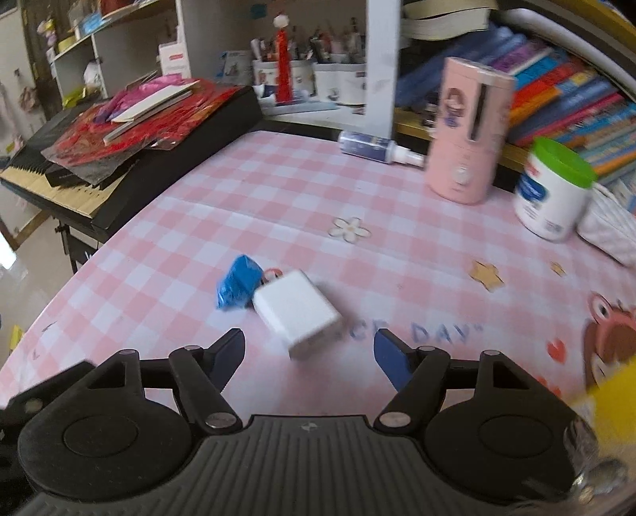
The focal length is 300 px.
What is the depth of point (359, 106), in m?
0.544
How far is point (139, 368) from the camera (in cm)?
7.4
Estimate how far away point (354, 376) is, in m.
0.194
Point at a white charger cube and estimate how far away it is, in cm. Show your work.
Position in the image: (294, 310)
Edge pixels: (272, 280), (321, 343)
Span in the image = √((321 − 272)² + (343 − 280)²) = 80 px
Real span ≈ 5.7 cm
Depth = focal length × real span ÷ span in the image = 300 × 5.7 ÷ 80 = 21.4 cm
